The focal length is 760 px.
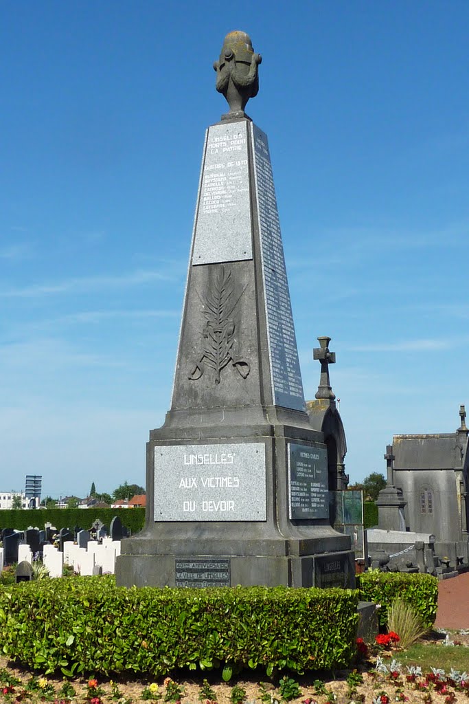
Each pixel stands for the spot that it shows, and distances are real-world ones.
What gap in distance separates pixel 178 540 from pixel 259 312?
3.04 meters

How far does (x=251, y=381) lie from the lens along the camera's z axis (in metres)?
9.70

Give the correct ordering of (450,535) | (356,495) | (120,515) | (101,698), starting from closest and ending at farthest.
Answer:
(101,698) < (356,495) < (450,535) < (120,515)

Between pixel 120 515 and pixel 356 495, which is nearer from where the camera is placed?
pixel 356 495

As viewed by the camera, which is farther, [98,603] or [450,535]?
[450,535]

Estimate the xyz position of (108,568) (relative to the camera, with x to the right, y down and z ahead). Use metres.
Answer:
(-3.23, 5.54, 19.52)

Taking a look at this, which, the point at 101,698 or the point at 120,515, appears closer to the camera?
the point at 101,698

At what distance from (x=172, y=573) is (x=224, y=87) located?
6801 mm

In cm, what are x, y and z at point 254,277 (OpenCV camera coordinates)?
(26, -98, 1005)

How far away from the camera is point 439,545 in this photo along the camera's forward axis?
30391 mm

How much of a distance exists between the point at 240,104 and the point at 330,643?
7.41m

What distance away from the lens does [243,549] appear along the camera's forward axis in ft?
29.0

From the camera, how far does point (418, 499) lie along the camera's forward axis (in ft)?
115

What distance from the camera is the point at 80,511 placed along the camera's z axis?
49.2 m

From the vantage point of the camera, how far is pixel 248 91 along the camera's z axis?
11070 millimetres

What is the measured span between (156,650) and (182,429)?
2.96 meters

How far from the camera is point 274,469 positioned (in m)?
9.10

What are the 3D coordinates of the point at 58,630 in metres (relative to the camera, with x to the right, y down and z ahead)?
(-1.80, 2.83, 7.78)

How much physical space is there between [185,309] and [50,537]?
84.2 feet

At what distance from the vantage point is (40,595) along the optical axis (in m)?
8.05

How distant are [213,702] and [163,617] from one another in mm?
977

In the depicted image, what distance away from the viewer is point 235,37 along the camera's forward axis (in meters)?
11.0

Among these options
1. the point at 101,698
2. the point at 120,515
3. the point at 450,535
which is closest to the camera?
the point at 101,698
